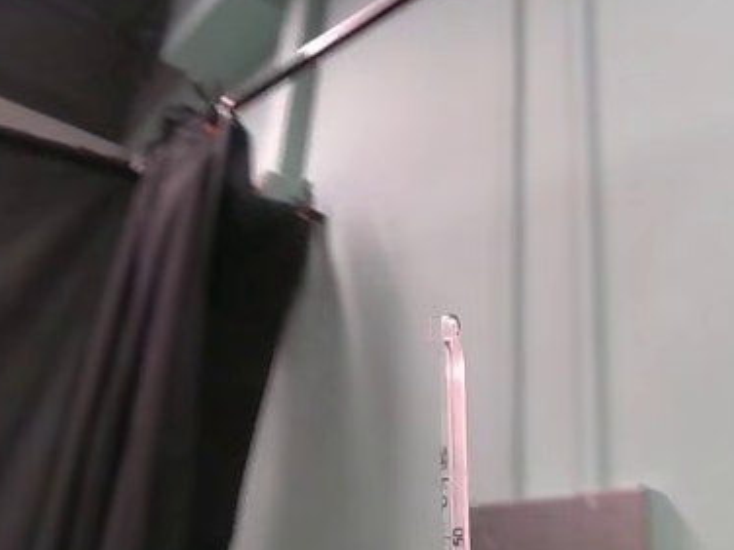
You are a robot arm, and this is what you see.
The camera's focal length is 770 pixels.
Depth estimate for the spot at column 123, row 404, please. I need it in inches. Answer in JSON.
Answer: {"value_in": 43.7}
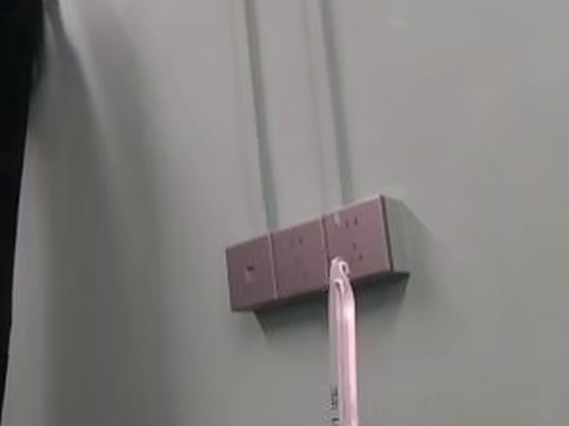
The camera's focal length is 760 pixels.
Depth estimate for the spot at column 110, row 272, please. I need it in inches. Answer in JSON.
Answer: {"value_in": 49.6}
